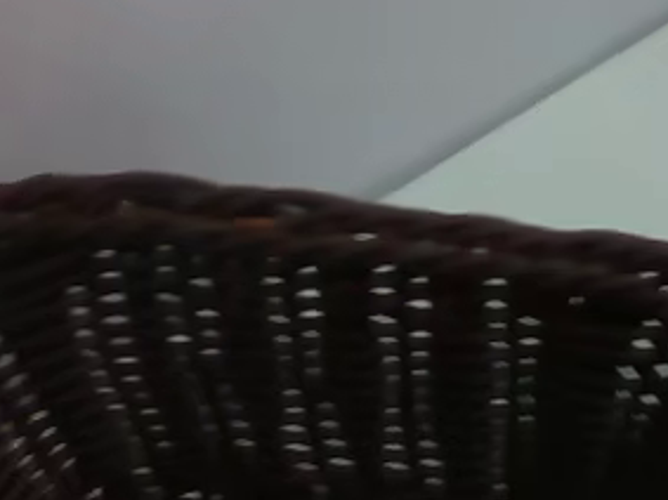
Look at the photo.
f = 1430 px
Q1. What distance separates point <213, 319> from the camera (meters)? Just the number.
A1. 0.315

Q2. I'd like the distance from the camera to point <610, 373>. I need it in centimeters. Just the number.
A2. 29.7

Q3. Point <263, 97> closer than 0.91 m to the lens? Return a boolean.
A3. true

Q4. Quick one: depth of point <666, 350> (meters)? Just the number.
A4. 0.286

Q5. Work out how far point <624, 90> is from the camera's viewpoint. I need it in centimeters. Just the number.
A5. 42.9

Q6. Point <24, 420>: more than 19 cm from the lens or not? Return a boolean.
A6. true

